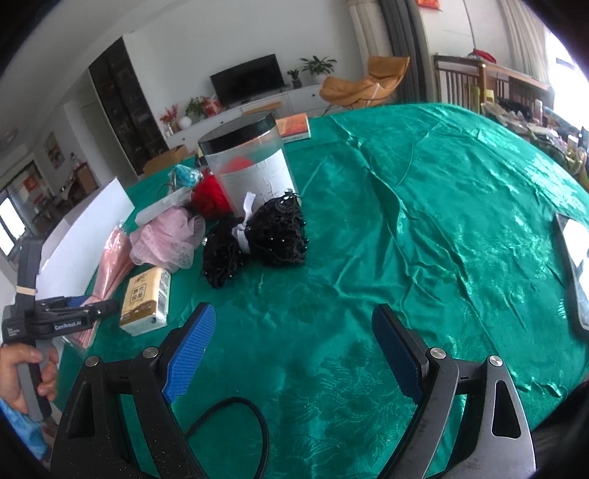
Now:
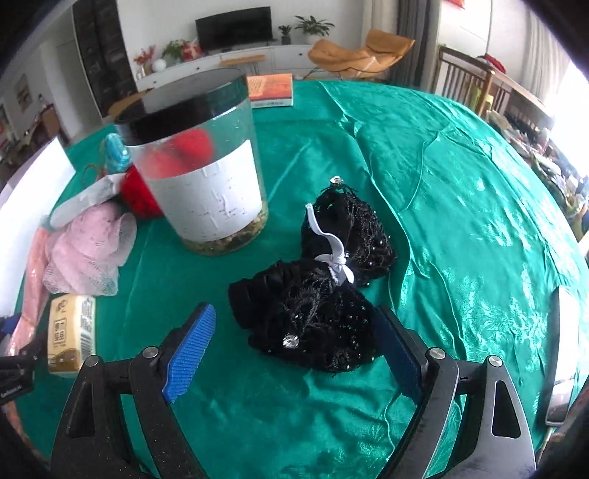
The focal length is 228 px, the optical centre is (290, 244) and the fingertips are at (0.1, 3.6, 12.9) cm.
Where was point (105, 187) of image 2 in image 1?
[183, 193]
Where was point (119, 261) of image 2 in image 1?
[195, 243]
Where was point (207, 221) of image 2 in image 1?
[261, 200]
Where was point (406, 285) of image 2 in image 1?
[401, 223]
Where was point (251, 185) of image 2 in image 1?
[288, 181]
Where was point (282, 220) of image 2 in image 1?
[311, 204]
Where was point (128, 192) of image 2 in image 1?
[200, 198]
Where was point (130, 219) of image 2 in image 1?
[201, 218]
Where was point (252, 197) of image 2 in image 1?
[289, 186]
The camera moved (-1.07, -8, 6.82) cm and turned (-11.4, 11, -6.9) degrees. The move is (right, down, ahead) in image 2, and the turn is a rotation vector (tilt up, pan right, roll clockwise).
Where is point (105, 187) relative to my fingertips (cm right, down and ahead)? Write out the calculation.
Same point in image 1: (183, 193)
Lens distortion: too large to triangulate
Estimated depth ~ 14.0 cm
Right of the camera ~ -15.6 cm
Down from the camera ~ -4.7 cm
Offset = (right, down, depth) - fingertips = (-15.6, -4.7, 14.0) - (0.1, 3.6, 12.9) = (-15.7, -8.3, 1.1) cm
Between the fingers? no
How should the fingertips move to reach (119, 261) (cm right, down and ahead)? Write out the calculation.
Same point in image 1: (195, 243)
Lens distortion: noticeable, but triangulation still works here
Corrected for the turn = (195, 243) rotated by (11.4, -11, 6.9) degrees = (139, 178)
Disparity in y = 178 - 261 = -83 px
Pixels from centre = 178 - 244 = -66 px
Depth = (focal length * move down - pixels from centre * move ahead) / disparity = (228 * (-8) - (-66) * 6.82) / (-83) = (-1824 - (-450.12)) / (-83) = -1373.88 / (-83) = 16.6 cm
Right of the camera ~ -15.8 cm
Down from the camera ~ 1.6 cm
Offset = (right, down, depth) - fingertips = (-15.8, 1.6, 16.6) - (0.1, 3.6, 12.9) = (-15.9, -2.0, 3.7) cm
Between the fingers? no
